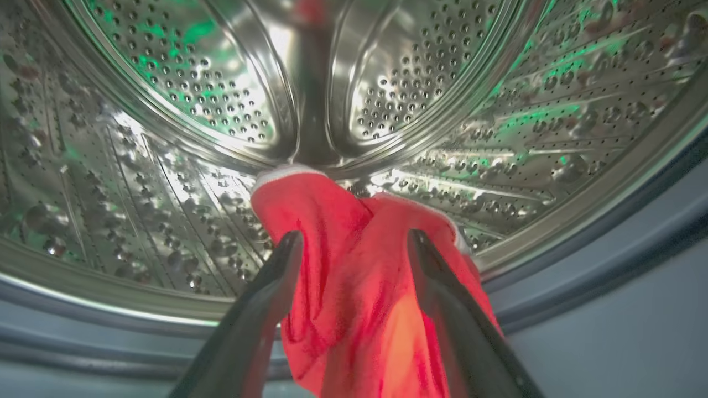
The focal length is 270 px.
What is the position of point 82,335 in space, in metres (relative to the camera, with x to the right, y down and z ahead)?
(-0.145, 0.065, 0.136)

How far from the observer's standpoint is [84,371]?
0.126 meters

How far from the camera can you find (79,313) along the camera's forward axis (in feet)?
0.461

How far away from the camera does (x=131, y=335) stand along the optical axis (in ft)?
0.481

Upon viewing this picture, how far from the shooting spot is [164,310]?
16.2 centimetres

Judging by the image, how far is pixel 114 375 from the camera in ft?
0.430

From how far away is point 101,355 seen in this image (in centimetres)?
13.5

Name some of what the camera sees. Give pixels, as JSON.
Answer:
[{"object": "red garment", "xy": [354, 309]}, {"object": "steel drum", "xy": [182, 82]}]

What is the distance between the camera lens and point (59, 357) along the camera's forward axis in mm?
125

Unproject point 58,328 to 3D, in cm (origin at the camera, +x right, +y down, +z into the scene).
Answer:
(-15.5, 6.0, 13.2)

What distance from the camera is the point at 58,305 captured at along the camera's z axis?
13.8 cm
